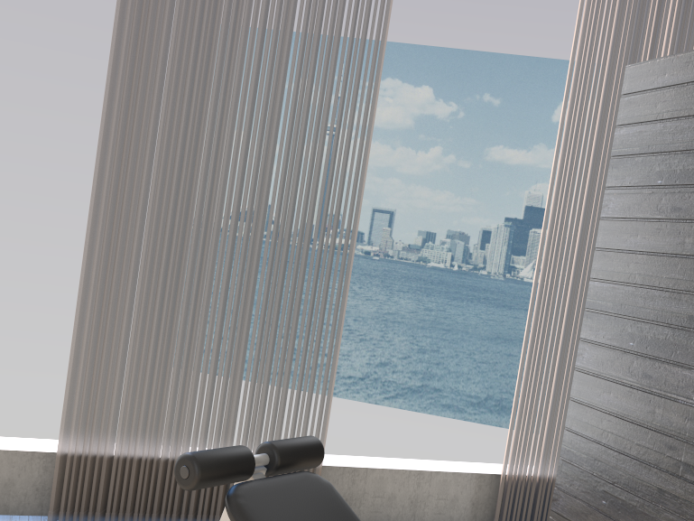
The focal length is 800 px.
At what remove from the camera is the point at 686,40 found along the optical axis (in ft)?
13.2

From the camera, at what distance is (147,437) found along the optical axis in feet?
10.4

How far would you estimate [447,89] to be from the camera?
3249cm

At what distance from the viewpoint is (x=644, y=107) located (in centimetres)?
319

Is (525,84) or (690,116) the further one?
(525,84)

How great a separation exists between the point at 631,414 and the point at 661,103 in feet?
3.88

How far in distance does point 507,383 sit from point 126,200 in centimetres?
3026

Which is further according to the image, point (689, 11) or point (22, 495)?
point (689, 11)

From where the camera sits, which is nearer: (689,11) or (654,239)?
(654,239)

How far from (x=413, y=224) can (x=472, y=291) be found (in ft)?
11.8

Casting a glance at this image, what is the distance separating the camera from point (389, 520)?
12.1 feet

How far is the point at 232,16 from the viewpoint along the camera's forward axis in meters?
3.20

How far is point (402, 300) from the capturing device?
32.7 metres

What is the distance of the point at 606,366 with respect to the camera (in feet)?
10.4

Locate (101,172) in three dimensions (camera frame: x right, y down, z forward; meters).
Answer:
(-0.95, -0.34, 3.08)

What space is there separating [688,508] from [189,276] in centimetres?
201

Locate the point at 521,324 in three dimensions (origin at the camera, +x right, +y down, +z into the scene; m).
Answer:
(6.92, 2.56, 31.97)

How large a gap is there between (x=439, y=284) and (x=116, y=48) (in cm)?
2981

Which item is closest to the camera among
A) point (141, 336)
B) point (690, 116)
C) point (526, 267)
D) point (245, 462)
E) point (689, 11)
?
point (245, 462)

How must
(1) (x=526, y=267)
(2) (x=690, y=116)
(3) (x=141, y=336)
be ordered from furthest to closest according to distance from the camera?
(1) (x=526, y=267)
(3) (x=141, y=336)
(2) (x=690, y=116)

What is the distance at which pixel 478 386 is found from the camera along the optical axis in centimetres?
3218

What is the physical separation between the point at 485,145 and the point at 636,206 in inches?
1171

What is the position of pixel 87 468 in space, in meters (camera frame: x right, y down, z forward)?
(-1.02, 0.82, 3.11)
